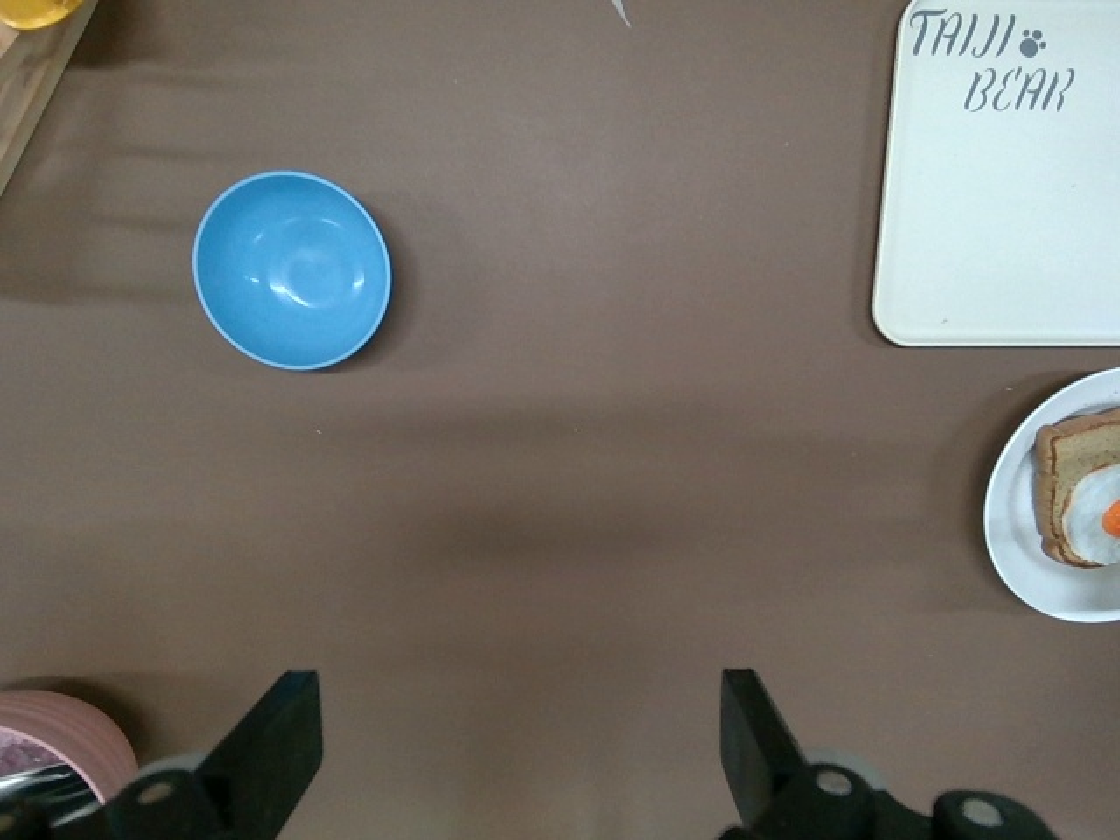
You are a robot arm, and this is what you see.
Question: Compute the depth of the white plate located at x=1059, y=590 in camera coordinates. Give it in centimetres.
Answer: Approximately 58.1 cm

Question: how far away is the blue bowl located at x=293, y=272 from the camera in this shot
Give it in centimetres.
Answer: Approximately 50.4 cm

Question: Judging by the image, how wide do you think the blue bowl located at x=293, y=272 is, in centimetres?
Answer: Approximately 13.0 cm

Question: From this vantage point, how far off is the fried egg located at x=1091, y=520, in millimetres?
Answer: Approximately 553 mm

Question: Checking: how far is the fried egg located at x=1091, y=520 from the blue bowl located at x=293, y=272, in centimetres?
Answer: Approximately 66.6 cm

